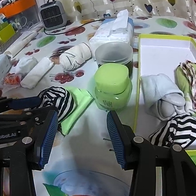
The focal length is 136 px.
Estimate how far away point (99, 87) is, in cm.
18.8
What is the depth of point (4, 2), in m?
0.66
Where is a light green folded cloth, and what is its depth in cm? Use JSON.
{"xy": [79, 104], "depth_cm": 21.7}
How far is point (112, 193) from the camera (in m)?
0.12
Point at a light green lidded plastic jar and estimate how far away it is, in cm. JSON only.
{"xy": [112, 86], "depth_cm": 17.4}
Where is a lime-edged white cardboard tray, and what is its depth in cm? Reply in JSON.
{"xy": [165, 47], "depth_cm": 29.4}
